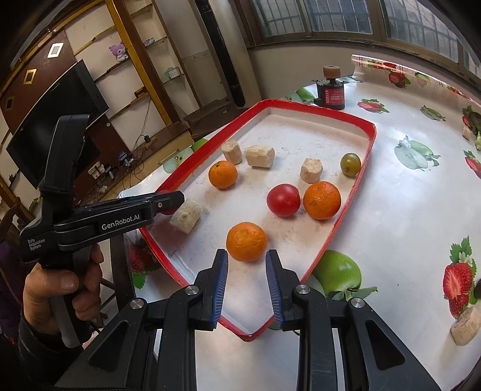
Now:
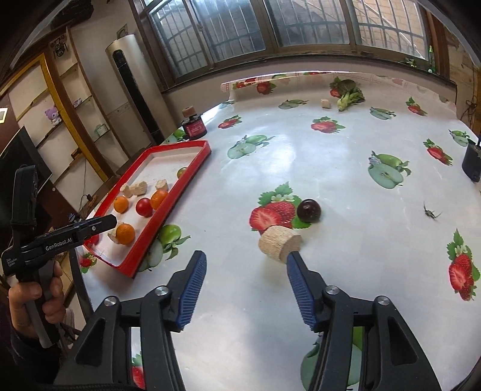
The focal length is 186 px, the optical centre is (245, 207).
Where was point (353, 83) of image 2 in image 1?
out of view
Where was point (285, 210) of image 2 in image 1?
[467, 277]
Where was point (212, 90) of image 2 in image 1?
[307, 59]
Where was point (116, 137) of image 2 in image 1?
[189, 83]
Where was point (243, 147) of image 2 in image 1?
[411, 154]
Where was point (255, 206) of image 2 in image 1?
[448, 262]
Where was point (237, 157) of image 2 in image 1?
[412, 168]
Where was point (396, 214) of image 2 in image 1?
out of view
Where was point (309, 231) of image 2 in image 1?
out of view
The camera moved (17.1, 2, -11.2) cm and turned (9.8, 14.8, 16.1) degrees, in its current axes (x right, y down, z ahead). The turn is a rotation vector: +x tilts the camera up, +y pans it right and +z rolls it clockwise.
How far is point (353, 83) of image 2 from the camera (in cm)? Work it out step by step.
Match in image 1: out of view, so can't triangulate
Depth ≈ 39.8 cm
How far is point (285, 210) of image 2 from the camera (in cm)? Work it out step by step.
Match in image 1: (467, 277)
Lens distortion: too large to triangulate
Depth ≈ 22.9 cm
